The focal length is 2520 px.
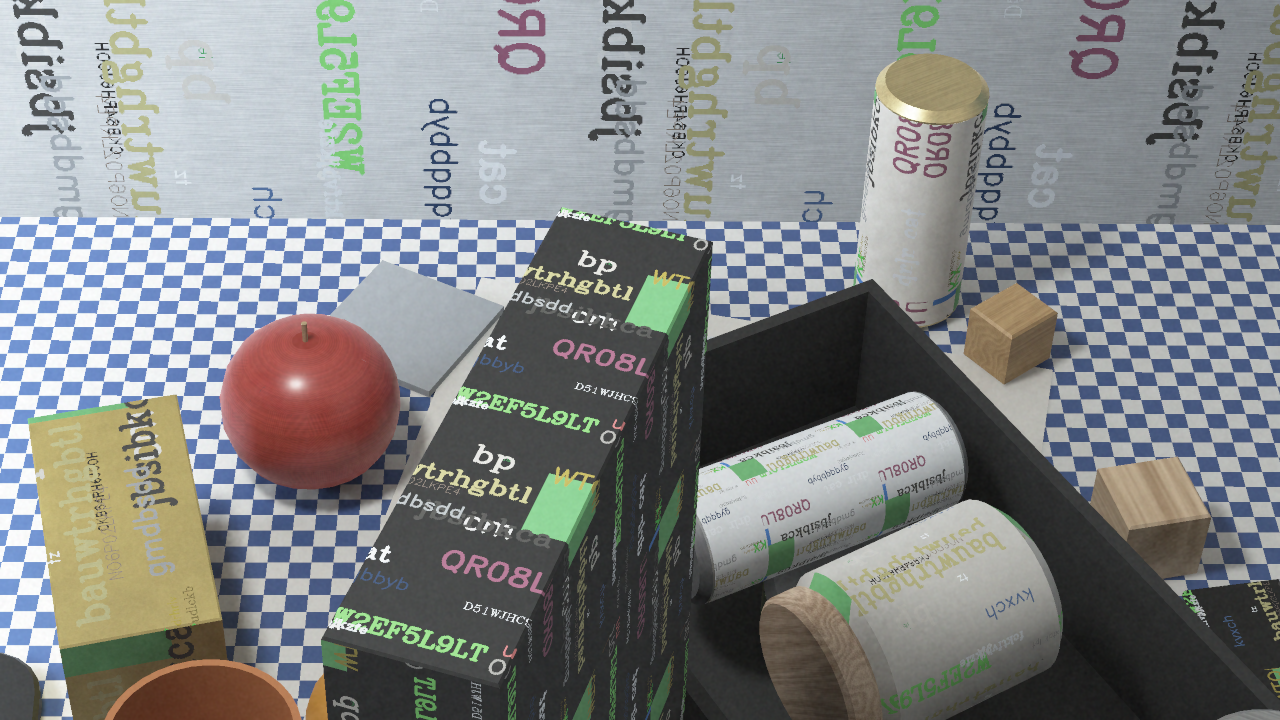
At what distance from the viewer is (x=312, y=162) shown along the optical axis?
155.0cm

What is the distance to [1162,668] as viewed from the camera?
1036mm

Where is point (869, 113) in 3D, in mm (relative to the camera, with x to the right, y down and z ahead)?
(140, -150, 1535)

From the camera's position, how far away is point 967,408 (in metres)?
1.108

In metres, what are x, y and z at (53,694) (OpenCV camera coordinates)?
(-0.247, 0.141, 1.063)

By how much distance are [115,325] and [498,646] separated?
597 mm

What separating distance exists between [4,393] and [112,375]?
0.051 metres

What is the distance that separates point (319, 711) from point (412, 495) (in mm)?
294

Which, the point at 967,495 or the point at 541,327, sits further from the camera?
the point at 967,495

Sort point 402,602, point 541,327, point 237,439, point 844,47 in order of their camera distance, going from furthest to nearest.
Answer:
point 844,47 > point 237,439 > point 541,327 > point 402,602

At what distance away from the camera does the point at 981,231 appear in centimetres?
130.6

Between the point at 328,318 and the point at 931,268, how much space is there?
0.962 ft

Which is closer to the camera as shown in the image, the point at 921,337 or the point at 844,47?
the point at 921,337

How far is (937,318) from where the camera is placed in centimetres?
124.3

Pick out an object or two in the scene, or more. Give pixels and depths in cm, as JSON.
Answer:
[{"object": "jar", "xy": [915, 622], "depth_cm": 96.9}, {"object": "block", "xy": [1010, 333], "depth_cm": 119.9}]

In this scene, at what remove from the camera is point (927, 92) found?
116.8cm

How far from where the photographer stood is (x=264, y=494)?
45.38 inches

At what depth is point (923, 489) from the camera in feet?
3.490
